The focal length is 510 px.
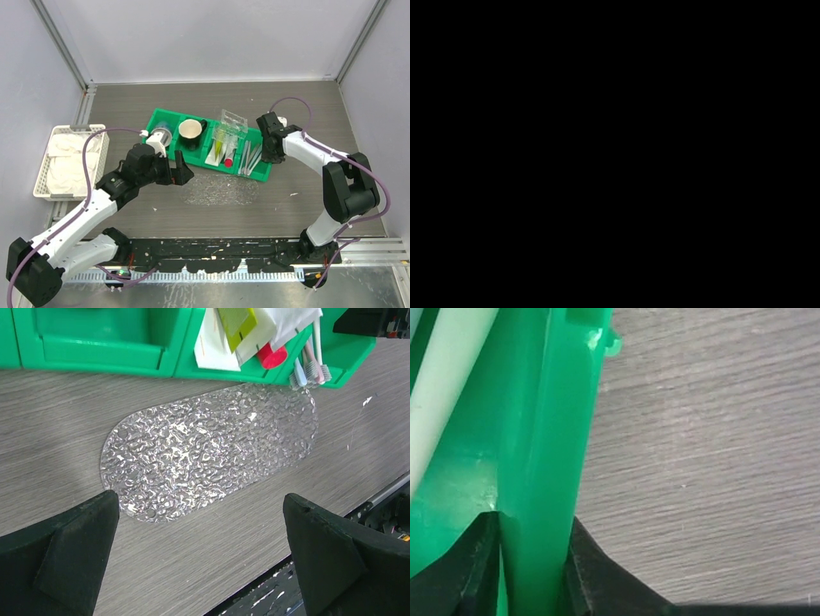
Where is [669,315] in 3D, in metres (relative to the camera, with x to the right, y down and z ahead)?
(0.017, -0.046, 0.165)

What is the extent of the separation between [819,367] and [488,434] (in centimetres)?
11.3

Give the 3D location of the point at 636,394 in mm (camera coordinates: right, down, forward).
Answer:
(7, -23, 174)

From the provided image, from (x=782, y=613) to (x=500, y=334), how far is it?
13.3 cm

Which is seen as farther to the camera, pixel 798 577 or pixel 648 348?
pixel 798 577

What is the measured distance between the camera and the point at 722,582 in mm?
215

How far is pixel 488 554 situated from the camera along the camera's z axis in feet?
0.35

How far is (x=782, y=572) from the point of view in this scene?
0.716ft

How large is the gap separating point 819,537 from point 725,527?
0.04 meters

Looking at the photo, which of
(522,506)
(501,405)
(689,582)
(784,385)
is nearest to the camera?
(522,506)

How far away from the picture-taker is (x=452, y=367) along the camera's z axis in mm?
131

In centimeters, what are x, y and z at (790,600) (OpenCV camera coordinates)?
(7.2, 5.7, 22.5)

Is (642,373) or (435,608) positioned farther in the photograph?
(642,373)

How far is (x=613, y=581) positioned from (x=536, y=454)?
0.089ft

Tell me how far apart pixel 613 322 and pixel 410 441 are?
0.241 ft

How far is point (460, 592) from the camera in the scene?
8.3 centimetres

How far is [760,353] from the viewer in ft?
0.58

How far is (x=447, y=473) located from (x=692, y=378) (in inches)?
3.51

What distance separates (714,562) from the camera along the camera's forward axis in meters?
0.21

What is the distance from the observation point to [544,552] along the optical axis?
0.11m

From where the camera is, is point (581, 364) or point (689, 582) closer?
point (581, 364)

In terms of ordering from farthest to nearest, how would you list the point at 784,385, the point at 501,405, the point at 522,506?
the point at 784,385 → the point at 501,405 → the point at 522,506

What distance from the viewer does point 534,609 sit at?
0.11m
